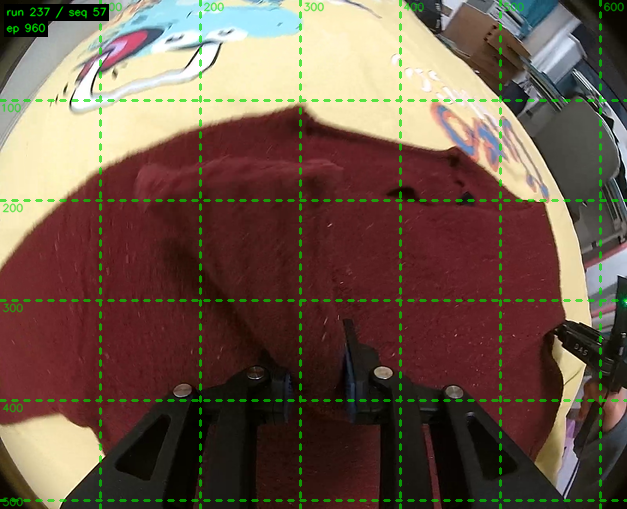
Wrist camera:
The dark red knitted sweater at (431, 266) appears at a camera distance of 15.4 centimetres.
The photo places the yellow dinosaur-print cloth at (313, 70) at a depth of 22.6 centimetres.
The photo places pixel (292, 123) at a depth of 15.6 centimetres.
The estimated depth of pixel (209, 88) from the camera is 18.3 centimetres.
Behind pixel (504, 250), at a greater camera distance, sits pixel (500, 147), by 10.5 centimetres.
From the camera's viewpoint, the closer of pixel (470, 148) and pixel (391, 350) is pixel (391, 350).
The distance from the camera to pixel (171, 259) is 11.9 centimetres.
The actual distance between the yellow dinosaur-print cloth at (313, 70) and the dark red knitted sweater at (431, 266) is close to 26.2 centimetres.
